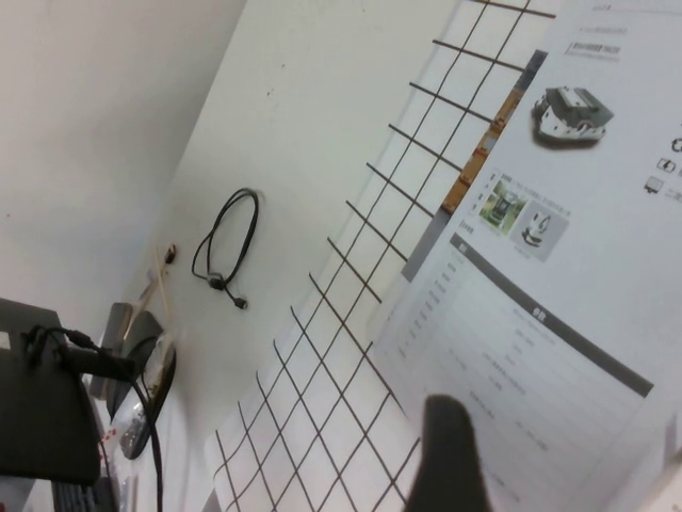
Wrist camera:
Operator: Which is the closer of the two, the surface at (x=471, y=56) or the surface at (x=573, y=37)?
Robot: the surface at (x=573, y=37)
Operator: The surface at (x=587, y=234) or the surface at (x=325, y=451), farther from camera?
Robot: the surface at (x=325, y=451)
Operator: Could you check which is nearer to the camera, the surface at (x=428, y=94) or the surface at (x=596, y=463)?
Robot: the surface at (x=596, y=463)
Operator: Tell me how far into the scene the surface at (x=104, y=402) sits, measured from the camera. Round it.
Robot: about 102 cm
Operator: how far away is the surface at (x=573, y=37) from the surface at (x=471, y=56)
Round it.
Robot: about 11 cm
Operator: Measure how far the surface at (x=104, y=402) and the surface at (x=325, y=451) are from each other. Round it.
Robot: about 61 cm
